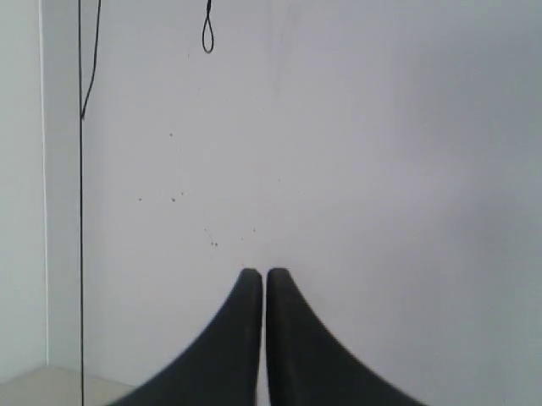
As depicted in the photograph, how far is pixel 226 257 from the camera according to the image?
664 mm

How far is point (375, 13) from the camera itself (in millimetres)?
558

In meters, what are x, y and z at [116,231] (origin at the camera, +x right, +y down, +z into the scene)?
(-0.270, 0.079, 0.738)

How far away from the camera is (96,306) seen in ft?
2.507

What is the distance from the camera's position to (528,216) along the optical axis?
0.514 metres

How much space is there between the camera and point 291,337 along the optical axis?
81 millimetres

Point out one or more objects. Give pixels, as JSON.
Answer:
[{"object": "string", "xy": [81, 254]}]

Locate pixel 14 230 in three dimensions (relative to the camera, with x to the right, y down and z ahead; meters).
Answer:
(-0.479, 0.083, 0.791)

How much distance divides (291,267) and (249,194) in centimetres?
12.8

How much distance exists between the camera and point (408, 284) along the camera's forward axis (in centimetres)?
56.9

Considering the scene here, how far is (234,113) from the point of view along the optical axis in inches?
25.24

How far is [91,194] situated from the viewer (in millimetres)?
752

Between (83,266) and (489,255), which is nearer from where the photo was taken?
(489,255)

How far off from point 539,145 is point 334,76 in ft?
0.879

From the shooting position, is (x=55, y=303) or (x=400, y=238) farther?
(x=55, y=303)

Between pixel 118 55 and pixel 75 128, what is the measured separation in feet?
0.510

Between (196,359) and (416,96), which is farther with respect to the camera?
(416,96)

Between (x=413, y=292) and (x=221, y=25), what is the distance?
0.477 m
